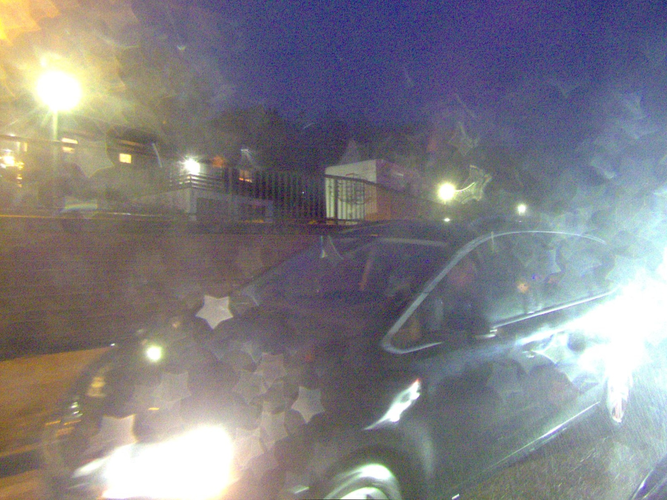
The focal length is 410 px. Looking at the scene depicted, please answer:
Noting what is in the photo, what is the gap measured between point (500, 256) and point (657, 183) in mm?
27979

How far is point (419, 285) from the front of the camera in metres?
3.50

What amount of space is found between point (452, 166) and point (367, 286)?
6749cm

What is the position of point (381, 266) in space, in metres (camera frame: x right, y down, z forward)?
(0.45, 0.14, 3.87)

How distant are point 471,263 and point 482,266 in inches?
3.1

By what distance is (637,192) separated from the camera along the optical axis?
24653 mm

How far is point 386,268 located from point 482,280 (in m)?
1.05

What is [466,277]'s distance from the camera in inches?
115

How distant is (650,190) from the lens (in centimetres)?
2411

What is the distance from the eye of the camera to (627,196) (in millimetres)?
25067

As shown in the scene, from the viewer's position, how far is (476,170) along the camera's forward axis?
2585 inches

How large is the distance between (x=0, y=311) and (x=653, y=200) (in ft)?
98.7

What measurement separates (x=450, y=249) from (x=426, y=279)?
110 centimetres

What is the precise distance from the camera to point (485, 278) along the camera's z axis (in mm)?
2981

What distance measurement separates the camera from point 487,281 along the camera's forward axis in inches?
117

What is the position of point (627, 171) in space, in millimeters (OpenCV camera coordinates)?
(20759, -5290, 28431)

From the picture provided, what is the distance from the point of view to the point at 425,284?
3.42m

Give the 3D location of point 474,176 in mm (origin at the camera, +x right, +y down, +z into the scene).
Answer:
(22937, -11617, 66640)

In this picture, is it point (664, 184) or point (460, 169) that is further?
point (460, 169)
